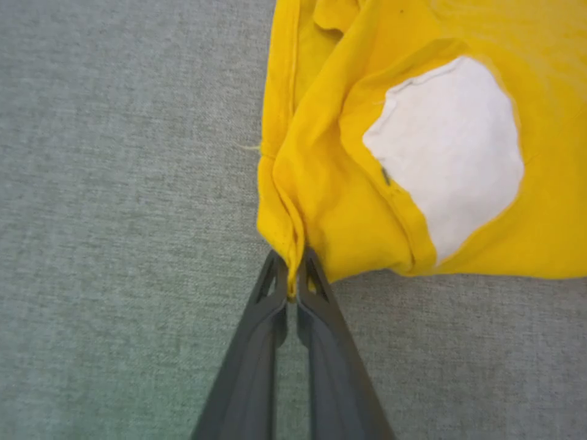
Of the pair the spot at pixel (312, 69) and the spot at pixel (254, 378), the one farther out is the spot at pixel (312, 69).
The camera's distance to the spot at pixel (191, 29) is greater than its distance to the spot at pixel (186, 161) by 2.2 cm.
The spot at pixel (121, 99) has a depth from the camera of 12.2 cm.
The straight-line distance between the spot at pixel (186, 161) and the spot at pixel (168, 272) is 4.2 cm.
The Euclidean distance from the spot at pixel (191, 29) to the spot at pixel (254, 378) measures 14.8 cm.
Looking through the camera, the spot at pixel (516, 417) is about 10.6 cm away.
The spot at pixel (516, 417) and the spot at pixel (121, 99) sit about 20.1 cm from each other.
